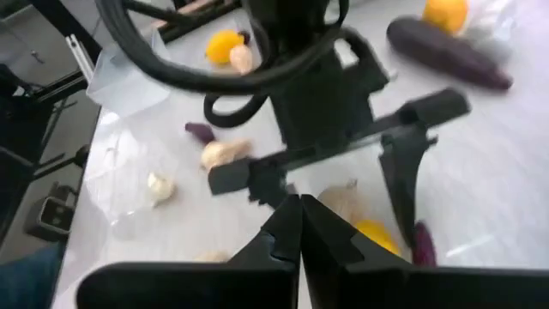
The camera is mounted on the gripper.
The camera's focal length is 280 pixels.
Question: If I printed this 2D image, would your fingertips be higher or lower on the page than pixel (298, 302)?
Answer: higher

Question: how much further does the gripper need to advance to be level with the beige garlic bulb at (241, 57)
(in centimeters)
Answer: 37.6 cm

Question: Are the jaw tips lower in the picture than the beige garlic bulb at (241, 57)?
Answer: yes

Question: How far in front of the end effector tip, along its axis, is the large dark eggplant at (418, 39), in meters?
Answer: 0.263 m

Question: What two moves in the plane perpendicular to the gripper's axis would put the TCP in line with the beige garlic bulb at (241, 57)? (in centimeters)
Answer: 6.5 cm left, 4.7 cm up

